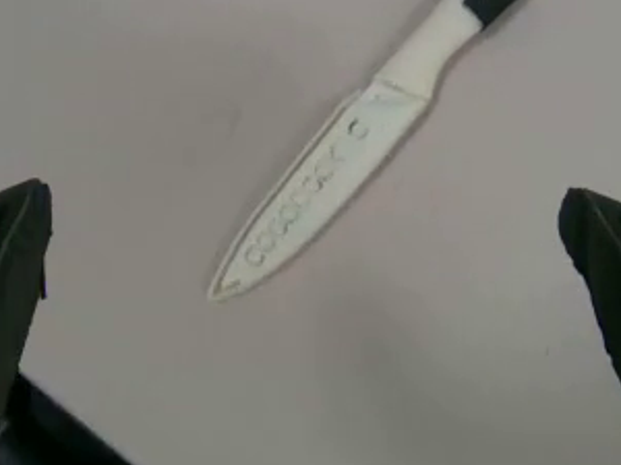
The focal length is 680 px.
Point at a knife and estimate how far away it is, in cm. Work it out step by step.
Position in the image: (375, 116)
Endpoints: (366, 86), (413, 127)
Span in pixels = √((413 − 366)² + (127 − 86)²) = 62 px
True span ≈ 2.6 cm
Depth = focal length × true span ÷ span in pixels = 680 × 2.6 ÷ 62 = 28.5 cm
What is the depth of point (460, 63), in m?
0.286
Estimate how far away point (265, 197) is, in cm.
28.1
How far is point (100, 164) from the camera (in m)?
0.289
